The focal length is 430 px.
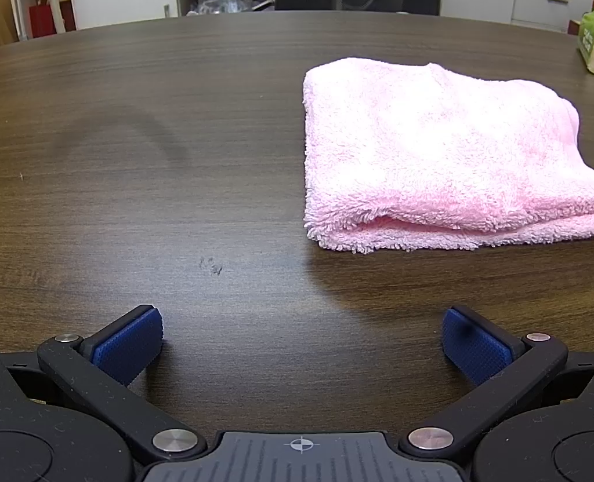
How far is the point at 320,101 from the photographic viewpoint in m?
0.23

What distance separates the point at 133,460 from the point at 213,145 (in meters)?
0.21

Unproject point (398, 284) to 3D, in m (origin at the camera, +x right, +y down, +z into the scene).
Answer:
(0.041, 0.018, 0.171)

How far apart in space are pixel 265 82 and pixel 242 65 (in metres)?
0.05

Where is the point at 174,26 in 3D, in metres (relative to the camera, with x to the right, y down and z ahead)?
(-0.152, -0.260, 0.470)

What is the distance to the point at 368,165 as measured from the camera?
176 mm

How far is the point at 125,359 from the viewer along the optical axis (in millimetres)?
113

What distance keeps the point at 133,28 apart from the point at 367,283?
1.592ft

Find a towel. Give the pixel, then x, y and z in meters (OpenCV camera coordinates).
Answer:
(454, 160), at (0.073, -0.036, 0.189)

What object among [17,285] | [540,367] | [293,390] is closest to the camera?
[540,367]

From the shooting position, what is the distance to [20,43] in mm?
496

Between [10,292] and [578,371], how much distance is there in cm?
21.2

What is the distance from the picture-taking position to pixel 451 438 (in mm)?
63

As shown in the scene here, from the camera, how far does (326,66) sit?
260 millimetres

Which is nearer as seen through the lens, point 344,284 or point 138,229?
point 344,284

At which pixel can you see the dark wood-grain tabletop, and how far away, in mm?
(119, 189), 220 mm

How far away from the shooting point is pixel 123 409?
0.07 meters

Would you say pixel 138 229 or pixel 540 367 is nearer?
pixel 540 367

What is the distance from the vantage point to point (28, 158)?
24.9cm
